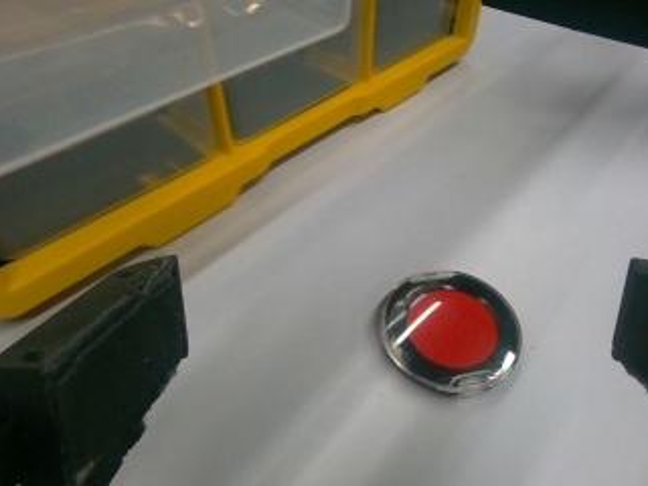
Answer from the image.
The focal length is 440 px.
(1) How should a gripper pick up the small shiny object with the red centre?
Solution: Grip it gently by its opposite edges, since its smooth surface could slip or get scratched.
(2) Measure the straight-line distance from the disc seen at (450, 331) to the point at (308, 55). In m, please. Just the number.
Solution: 0.182
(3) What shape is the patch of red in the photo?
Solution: A circle
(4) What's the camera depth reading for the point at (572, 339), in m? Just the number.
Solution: 0.190
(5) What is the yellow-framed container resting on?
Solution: The yellow-framed container is resting on a white surface.
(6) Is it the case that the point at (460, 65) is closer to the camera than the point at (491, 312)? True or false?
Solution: False.
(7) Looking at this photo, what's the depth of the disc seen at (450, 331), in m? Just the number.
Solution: 0.188
